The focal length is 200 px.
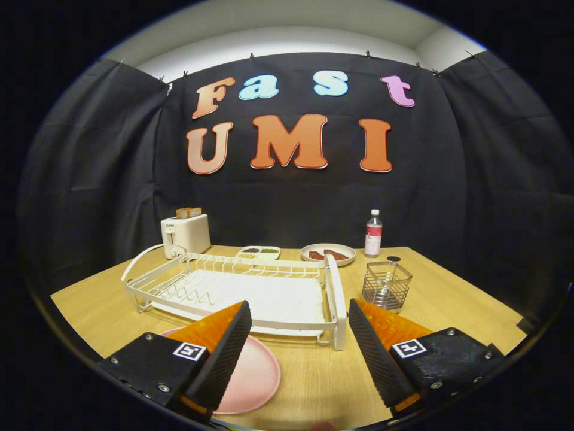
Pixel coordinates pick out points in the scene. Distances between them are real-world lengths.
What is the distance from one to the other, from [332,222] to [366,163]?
12.87 inches

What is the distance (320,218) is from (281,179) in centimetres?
24.8

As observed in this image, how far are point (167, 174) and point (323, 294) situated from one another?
0.944 m

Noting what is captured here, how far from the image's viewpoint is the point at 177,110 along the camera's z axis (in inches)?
32.42

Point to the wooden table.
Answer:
[466,299]

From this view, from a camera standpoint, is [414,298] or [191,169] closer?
[414,298]

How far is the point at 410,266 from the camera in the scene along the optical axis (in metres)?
0.488

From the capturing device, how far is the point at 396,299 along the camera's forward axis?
27.4 centimetres

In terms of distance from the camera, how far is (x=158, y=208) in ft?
2.836

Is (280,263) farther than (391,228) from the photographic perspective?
No

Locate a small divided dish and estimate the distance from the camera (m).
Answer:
(258, 252), 0.687 m

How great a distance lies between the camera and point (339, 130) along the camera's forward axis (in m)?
0.761

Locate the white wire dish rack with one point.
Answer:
(245, 287)

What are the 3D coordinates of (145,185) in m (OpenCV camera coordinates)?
(-0.741, -0.186, 0.819)

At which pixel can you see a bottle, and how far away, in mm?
[373, 233], 608 mm

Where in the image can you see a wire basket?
[386,285]

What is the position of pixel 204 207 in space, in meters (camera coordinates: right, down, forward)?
(-0.393, -0.047, 0.870)

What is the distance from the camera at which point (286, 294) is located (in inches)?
15.02

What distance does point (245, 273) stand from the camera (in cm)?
49.0

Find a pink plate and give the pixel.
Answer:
[253, 377]

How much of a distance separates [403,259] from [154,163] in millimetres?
1250

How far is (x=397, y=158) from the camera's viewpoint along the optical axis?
2.429ft
